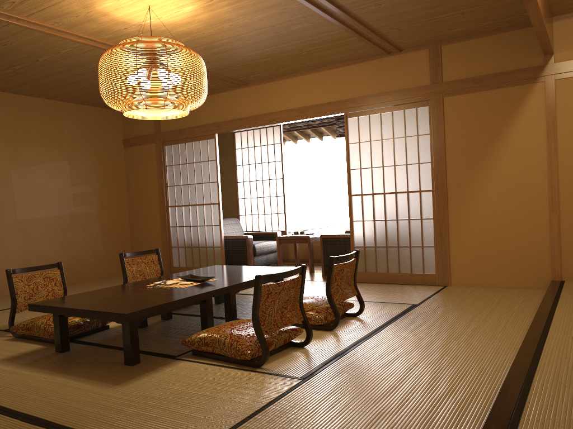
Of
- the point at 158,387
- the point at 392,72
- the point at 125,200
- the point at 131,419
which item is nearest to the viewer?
the point at 131,419

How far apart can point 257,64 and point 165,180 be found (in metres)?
2.50

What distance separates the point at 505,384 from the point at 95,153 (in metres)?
6.45

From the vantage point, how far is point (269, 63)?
5.46 meters

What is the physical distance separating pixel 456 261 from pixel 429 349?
2239 millimetres

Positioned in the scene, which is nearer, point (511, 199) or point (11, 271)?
point (11, 271)

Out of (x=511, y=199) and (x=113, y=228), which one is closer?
(x=511, y=199)

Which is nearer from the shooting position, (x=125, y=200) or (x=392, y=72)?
(x=392, y=72)

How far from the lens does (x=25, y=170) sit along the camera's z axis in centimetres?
627

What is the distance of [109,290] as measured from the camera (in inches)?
149

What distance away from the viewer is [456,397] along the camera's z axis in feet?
7.54

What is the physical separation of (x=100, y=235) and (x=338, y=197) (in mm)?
8329

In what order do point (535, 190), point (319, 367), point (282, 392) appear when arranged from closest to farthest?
point (282, 392) → point (319, 367) → point (535, 190)

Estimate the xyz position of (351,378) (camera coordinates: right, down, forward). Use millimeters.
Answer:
(343, 818, 2631)

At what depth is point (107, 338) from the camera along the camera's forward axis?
3.75 m

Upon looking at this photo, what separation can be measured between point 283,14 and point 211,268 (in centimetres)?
238

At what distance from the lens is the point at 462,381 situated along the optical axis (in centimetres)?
250

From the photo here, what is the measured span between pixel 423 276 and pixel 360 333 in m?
2.03

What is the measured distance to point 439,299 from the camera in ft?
14.7

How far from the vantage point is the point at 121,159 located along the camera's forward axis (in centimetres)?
755

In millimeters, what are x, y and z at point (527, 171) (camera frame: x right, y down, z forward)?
(2278, -503, 4681)

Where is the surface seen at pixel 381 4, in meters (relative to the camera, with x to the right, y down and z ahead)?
(0.76, -1.77, 3.99)

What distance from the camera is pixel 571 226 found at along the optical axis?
178 inches
